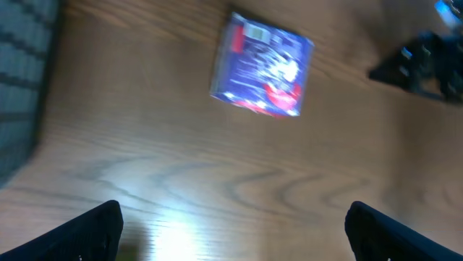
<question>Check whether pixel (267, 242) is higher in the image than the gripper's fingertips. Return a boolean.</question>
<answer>false</answer>
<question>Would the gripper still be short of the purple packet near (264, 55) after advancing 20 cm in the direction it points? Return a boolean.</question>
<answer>true</answer>
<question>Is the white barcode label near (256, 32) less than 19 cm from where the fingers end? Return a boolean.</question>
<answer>false</answer>
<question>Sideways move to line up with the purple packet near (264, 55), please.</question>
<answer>4.4 cm to the right</answer>
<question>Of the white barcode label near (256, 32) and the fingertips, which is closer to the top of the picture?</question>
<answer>the white barcode label near (256, 32)</answer>
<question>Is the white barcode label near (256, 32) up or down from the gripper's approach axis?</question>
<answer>up</answer>
